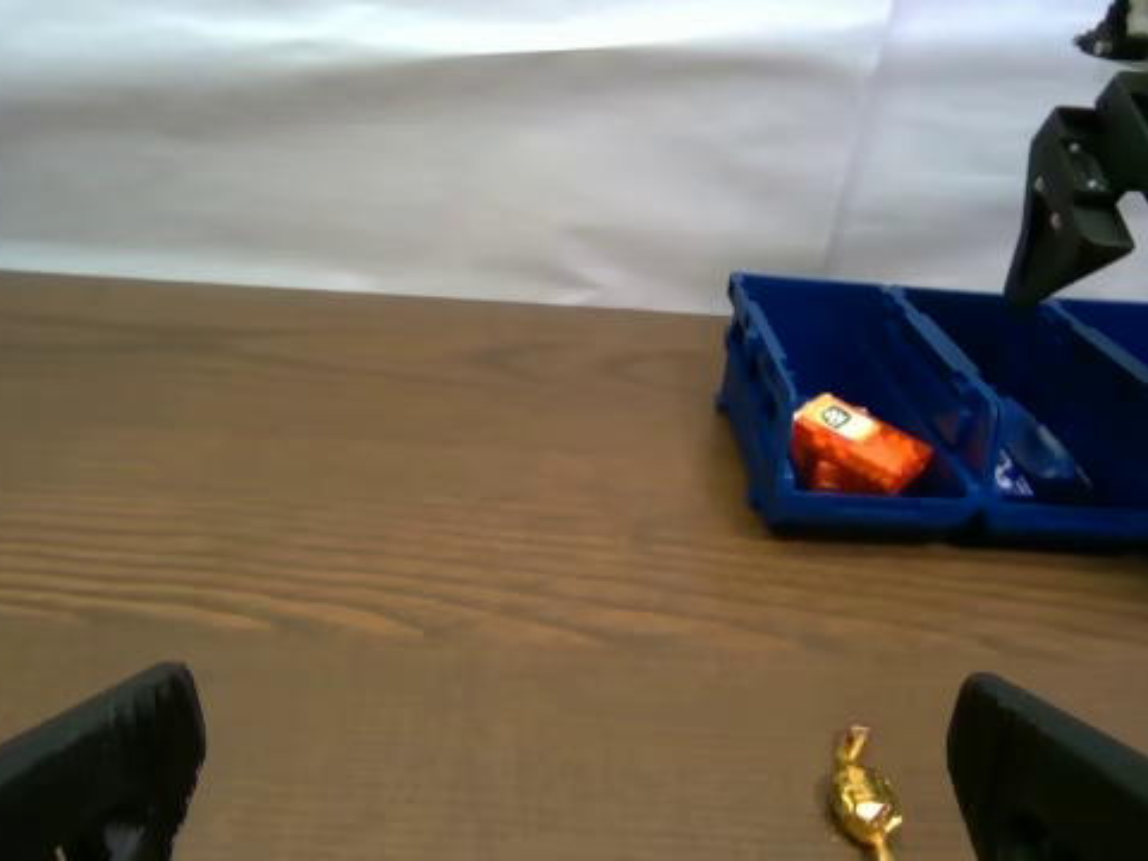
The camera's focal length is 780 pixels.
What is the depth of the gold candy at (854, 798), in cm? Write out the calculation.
Real size ≈ 2.2 cm
Edge pixels: (832, 808), (888, 786)
Apparent size = √((888 − 832)² + (808 − 786)²) = 60 px
Depth = focal length × real size / apparent size = 780 × 2.2 / 60 = 28.6 cm
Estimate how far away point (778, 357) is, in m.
0.379
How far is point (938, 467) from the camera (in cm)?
37.7
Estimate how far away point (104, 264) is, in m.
0.588
